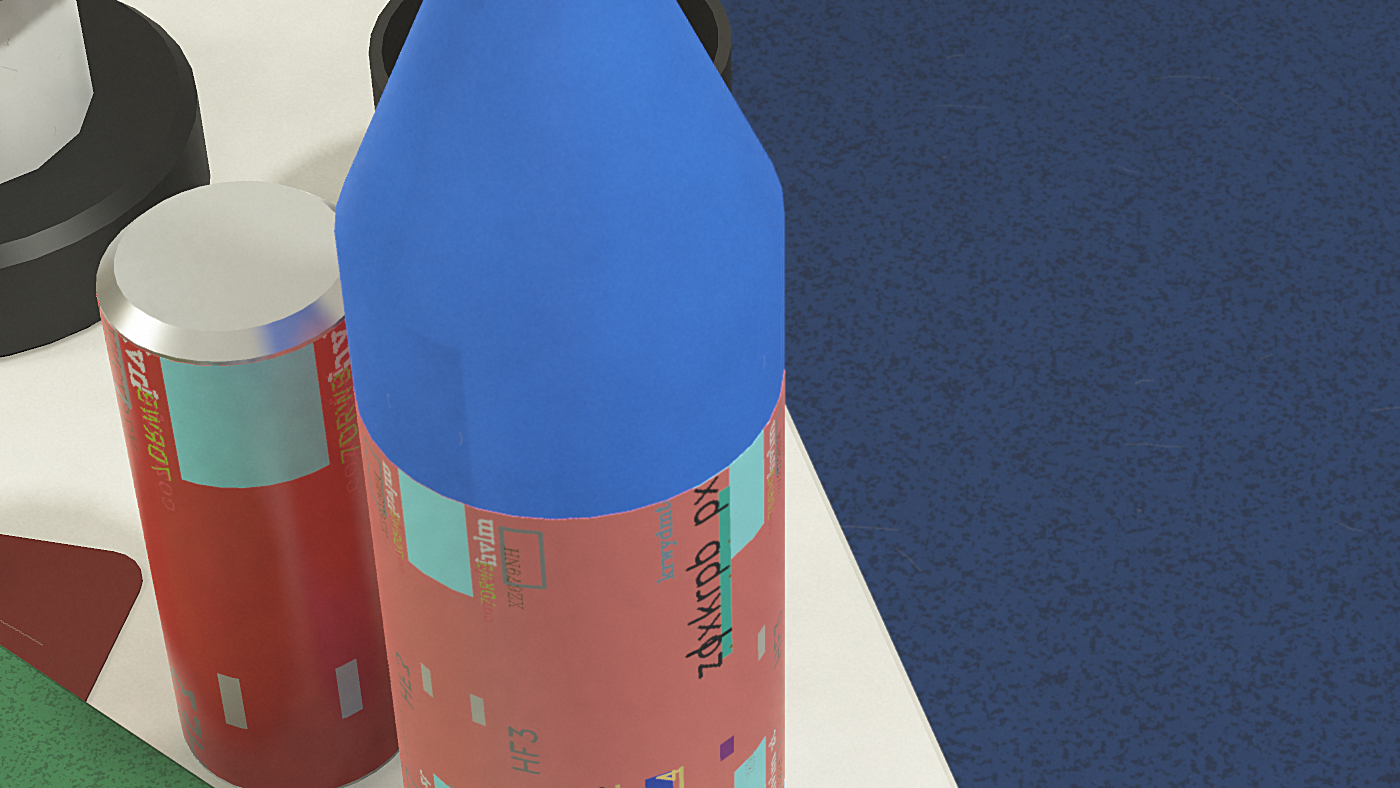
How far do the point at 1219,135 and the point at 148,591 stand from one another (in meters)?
1.636

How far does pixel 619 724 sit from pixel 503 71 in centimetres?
13.4

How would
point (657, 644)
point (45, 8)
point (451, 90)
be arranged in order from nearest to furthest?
point (451, 90) → point (657, 644) → point (45, 8)

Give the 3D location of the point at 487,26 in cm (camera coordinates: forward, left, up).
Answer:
(48.6, 3.3, 5.7)

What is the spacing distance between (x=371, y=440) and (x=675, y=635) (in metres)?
0.064

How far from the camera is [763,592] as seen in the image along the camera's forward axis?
1.863 feet

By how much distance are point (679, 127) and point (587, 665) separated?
0.105 m

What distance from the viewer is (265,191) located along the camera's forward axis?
0.617 metres

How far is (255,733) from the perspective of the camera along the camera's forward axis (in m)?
0.658

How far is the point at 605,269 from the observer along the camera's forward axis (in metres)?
0.498

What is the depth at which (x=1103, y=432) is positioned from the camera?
2036 millimetres

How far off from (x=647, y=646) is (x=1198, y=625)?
4.584ft

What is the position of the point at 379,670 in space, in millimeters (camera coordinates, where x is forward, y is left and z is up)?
(659, 67, -58)

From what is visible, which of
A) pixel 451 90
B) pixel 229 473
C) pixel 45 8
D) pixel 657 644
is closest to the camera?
pixel 451 90

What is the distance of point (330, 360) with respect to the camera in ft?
1.961

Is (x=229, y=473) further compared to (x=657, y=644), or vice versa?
(x=229, y=473)

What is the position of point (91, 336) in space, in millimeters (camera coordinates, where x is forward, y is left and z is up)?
(789, 153, 14)

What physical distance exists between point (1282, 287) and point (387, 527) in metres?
1.652

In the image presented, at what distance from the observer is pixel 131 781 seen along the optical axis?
628 millimetres

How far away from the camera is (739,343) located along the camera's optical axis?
519 millimetres

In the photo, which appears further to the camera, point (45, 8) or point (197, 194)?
point (45, 8)

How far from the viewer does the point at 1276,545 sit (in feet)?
6.422
